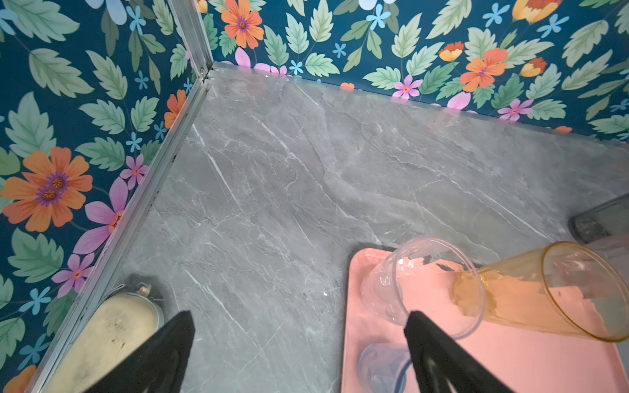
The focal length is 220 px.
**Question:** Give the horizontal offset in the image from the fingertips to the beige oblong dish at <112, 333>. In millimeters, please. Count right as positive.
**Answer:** -214

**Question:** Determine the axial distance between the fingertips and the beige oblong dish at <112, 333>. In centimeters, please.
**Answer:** 9.3

